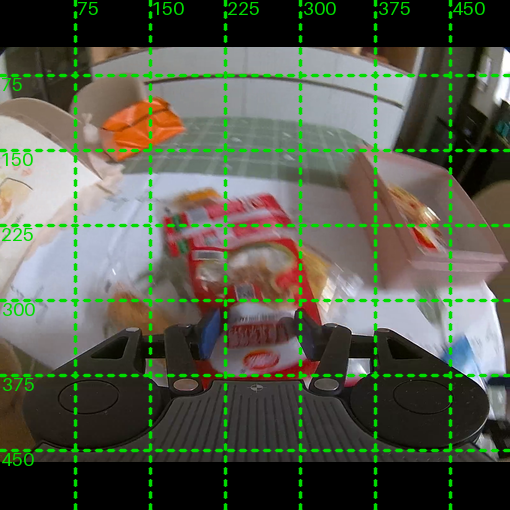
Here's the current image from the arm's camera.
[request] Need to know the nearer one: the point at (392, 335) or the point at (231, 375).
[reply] The point at (392, 335)
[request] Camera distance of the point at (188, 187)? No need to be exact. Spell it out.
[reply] Thirty-one centimetres
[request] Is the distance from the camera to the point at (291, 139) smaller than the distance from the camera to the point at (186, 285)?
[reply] No
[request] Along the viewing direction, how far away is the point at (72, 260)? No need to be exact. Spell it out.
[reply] Twenty-two centimetres
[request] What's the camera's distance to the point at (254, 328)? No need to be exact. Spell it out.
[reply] Fourteen centimetres
